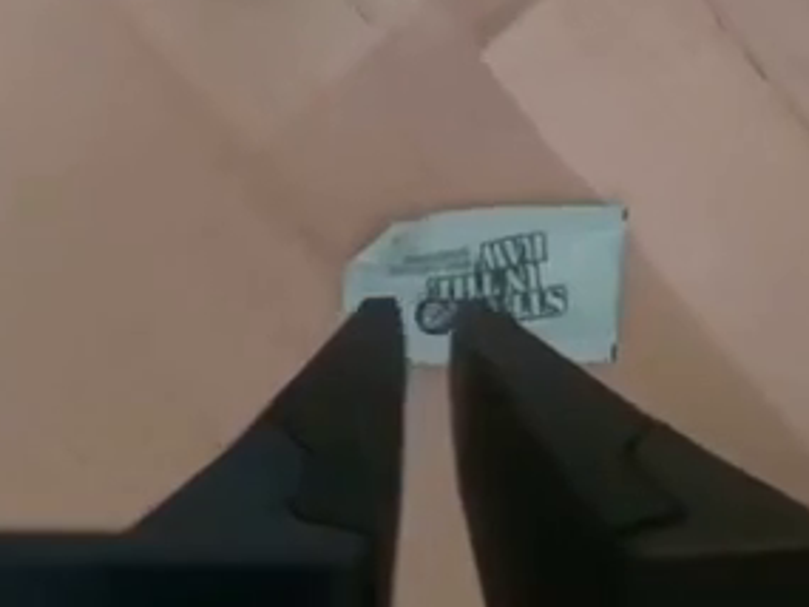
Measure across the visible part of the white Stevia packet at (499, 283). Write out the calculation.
Actual span ≈ 5.8 cm
Endpoints: (344, 283), (623, 283)
Span in the image = 623 - 344 = 279 px
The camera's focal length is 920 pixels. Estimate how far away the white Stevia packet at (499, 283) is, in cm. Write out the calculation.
Depth = focal length * actual span / span in the image = 920 * 5.8 / 279 = 19.1 cm
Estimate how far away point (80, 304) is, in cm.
18.0
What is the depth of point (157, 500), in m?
0.18
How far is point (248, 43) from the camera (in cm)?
17.9
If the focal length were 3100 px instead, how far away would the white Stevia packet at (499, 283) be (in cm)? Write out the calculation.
Depth = focal length * actual span / span in the image = 3100 * 5.8 / 279 = 64.4 cm
